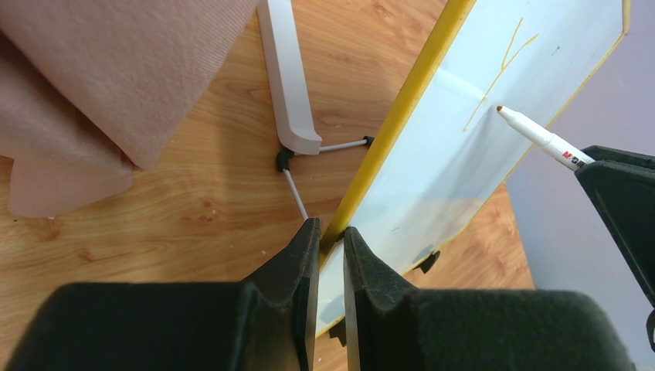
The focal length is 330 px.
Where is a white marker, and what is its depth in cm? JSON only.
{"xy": [553, 144], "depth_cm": 16.8}
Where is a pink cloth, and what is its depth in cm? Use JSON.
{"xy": [110, 62], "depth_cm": 4.0}
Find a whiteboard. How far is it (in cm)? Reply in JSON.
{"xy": [528, 49], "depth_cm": 15.5}
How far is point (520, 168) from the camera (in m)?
0.767
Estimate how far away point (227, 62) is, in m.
0.281
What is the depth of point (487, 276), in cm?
55.1
